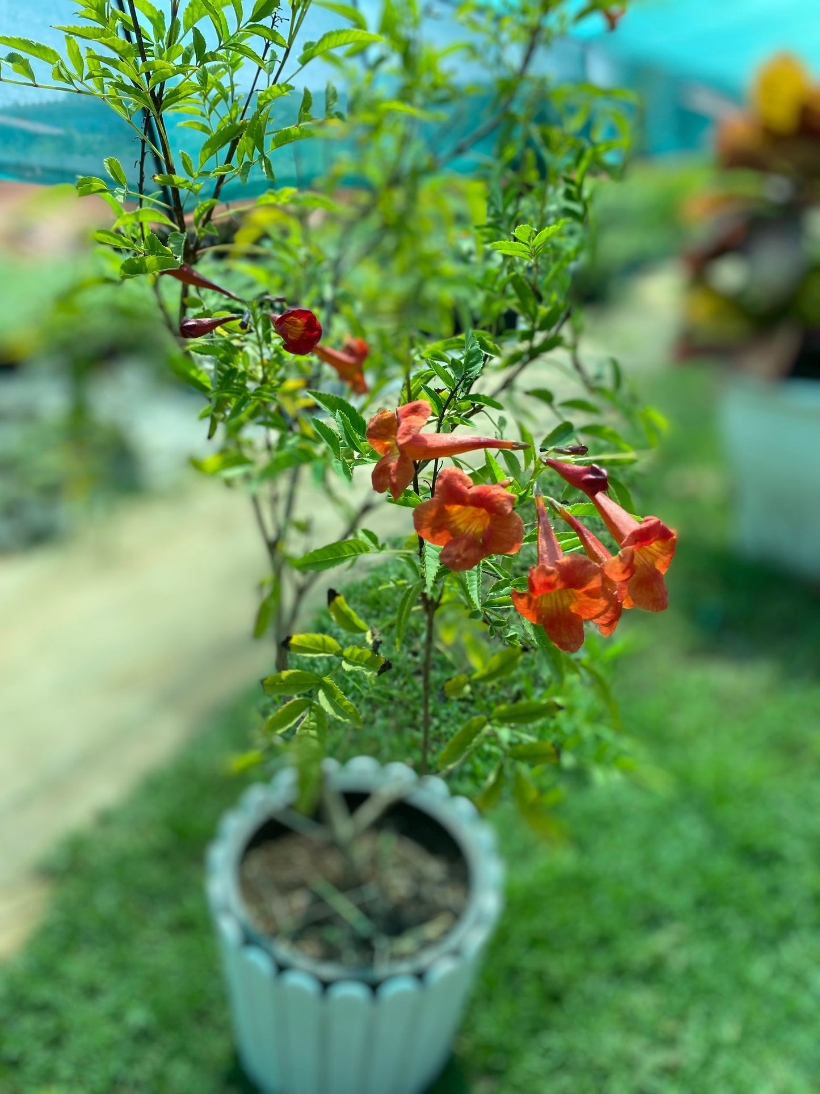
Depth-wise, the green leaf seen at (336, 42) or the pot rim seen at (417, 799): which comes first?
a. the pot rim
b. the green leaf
b. the green leaf
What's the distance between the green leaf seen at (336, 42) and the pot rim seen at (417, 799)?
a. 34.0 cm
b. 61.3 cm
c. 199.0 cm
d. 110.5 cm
b. 61.3 cm
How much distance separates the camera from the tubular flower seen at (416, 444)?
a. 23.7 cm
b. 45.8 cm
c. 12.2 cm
b. 45.8 cm
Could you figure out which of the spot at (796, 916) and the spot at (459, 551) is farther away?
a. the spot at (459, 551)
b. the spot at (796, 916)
b. the spot at (796, 916)
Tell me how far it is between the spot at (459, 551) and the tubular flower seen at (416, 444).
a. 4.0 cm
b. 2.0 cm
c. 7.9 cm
a. 4.0 cm
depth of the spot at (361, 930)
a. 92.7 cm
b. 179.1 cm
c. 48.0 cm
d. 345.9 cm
a. 92.7 cm
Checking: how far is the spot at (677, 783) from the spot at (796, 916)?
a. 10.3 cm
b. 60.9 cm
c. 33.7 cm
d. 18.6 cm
d. 18.6 cm
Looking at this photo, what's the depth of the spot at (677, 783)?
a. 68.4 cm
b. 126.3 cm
b. 126.3 cm
